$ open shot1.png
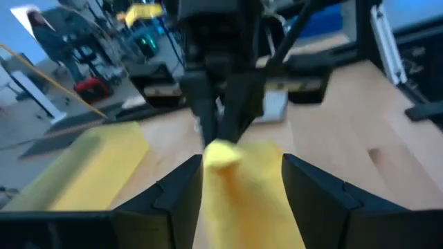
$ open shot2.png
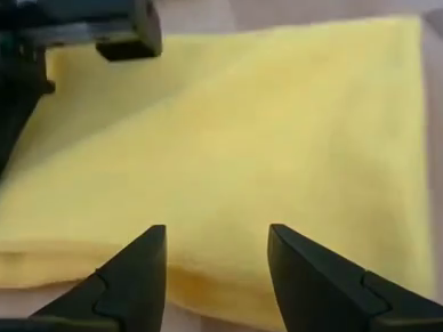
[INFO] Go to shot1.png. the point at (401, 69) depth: 396 mm.
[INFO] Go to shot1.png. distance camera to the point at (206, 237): 302 mm.
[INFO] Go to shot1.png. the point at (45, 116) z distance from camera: 4115 mm.
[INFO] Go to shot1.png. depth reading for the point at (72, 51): 3810 mm.
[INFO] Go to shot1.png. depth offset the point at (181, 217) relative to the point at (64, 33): -3579 mm.
